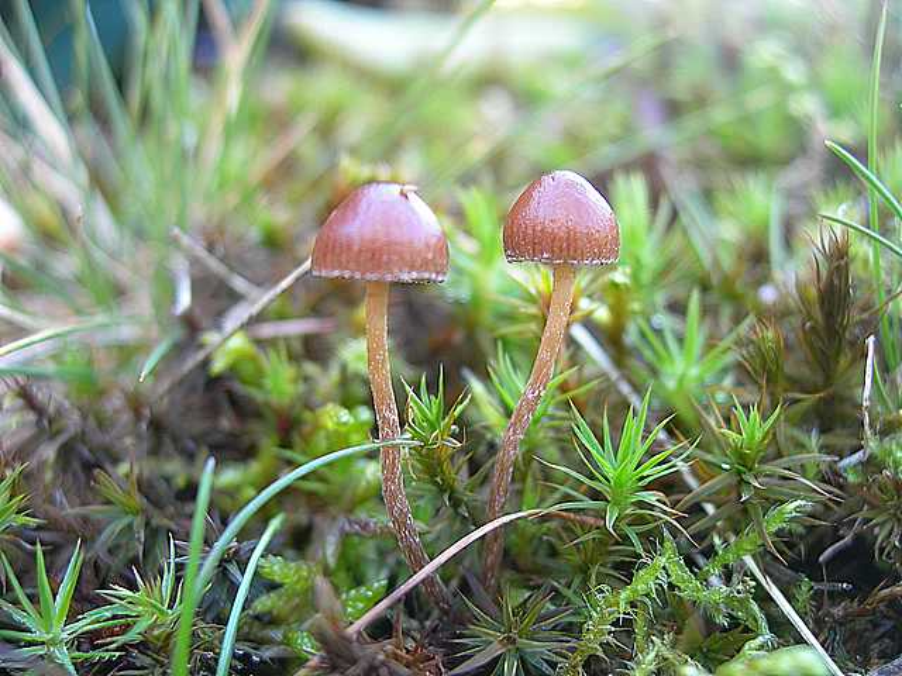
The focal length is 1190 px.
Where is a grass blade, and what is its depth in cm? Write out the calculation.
Pixel: (274, 493)
Edge pixels: (195, 583), (406, 440)
Span in the image = sqrt((406 - 195)^2 + (583 - 440)^2) = 255 px
Actual span ≈ 2.0 cm
Distance from the camera = focal length * actual span / span in the image = 1190 * 2.0 / 255 = 9.3 cm
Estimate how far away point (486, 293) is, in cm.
13.8
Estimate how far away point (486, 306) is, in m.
0.138
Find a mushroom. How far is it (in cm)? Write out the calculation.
Pixel: (384, 259)
Edge pixels: (375, 183), (439, 602)
Span in the image = sqrt((439 - 375)^2 + (602 - 183)^2) = 424 px
Actual span ≈ 3.5 cm
Distance from the camera = focal length * actual span / span in the image = 1190 * 3.5 / 424 = 9.8 cm
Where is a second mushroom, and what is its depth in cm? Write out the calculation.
Pixel: (563, 247)
Edge pixels: (486, 587), (577, 173)
Span in the image = sqrt((577 - 486)^2 + (587 - 173)^2) = 424 px
Actual span ≈ 3.6 cm
Distance from the camera = focal length * actual span / span in the image = 1190 * 3.6 / 424 = 10.1 cm
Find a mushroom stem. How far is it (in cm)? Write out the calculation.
Pixel: (392, 431)
Edge pixels: (367, 285), (437, 603)
Span in the image = sqrt((437 - 367)^2 + (603 - 285)^2) = 326 px
Actual span ≈ 2.9 cm
Distance from the camera = focal length * actual span / span in the image = 1190 * 2.9 / 326 = 10.6 cm
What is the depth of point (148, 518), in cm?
11.6
